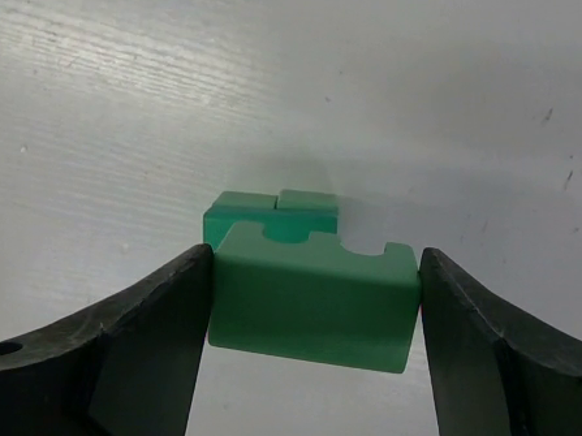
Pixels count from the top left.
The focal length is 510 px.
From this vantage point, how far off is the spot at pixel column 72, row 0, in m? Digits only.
0.252
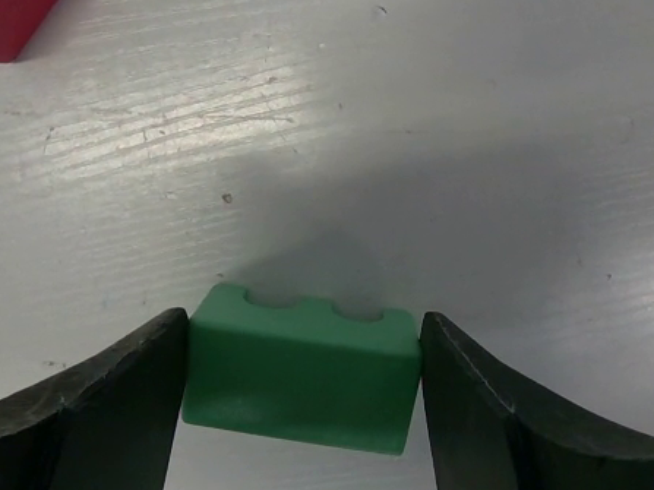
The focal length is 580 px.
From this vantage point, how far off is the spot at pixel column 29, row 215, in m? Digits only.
0.165
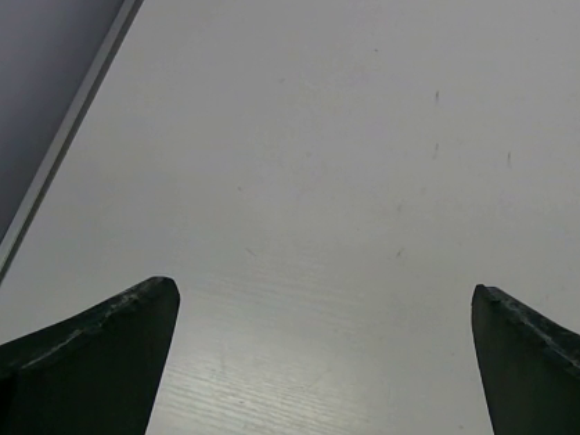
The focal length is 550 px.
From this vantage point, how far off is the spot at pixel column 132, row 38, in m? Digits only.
0.529
